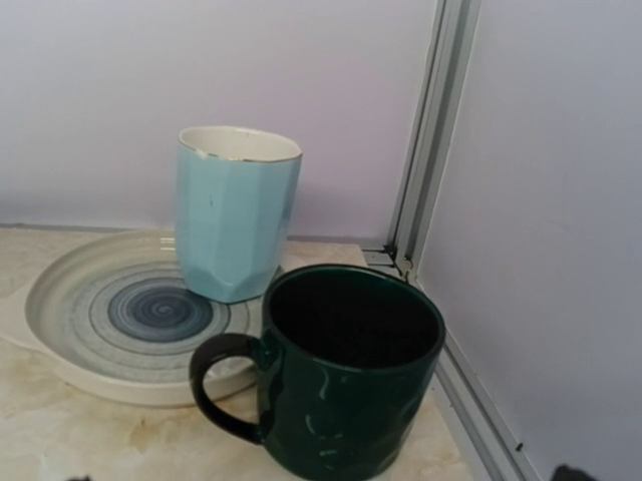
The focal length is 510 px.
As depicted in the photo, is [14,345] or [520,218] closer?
[14,345]

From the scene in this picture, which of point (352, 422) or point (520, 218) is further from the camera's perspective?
point (520, 218)

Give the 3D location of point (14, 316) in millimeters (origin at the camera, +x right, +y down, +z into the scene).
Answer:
(-186, 47, 286)

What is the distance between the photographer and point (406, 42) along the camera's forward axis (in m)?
0.46

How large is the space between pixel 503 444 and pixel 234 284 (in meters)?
0.21

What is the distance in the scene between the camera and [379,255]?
516 mm

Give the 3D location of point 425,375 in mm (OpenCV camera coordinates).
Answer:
(49, 60, 222)

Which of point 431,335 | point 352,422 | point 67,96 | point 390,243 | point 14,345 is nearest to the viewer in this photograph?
point 352,422

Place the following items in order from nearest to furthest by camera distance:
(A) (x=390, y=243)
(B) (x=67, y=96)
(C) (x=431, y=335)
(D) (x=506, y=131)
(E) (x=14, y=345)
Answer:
(C) (x=431, y=335) → (E) (x=14, y=345) → (D) (x=506, y=131) → (B) (x=67, y=96) → (A) (x=390, y=243)

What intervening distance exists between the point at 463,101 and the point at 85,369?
382 mm

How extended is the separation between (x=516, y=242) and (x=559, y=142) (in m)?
0.08

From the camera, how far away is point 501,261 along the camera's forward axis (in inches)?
15.18

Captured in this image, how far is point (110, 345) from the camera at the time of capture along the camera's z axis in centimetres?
30.2

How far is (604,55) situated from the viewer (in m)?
0.27

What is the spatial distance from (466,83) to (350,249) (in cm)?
18.8

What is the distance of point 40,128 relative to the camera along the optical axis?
17.10 inches

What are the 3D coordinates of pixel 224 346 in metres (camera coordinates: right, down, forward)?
(-0.041, 0.048, 0.226)

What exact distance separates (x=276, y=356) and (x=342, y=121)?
31.1 centimetres

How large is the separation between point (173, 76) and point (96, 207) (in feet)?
0.49

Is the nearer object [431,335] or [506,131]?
[431,335]

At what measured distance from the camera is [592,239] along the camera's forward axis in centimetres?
28.4

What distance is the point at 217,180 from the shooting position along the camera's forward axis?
0.30 meters

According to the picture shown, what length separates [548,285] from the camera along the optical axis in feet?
1.07
